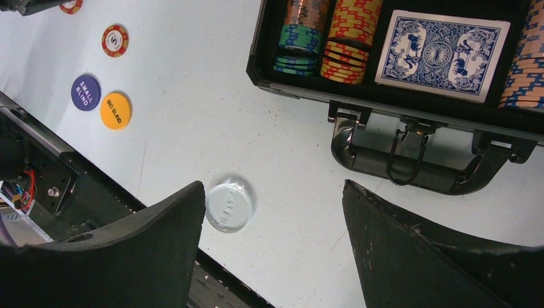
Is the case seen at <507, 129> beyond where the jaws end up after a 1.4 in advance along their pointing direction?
yes
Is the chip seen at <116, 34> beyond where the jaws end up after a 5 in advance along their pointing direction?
yes
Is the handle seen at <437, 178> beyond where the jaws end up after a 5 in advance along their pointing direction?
no
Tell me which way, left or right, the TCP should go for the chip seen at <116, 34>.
left
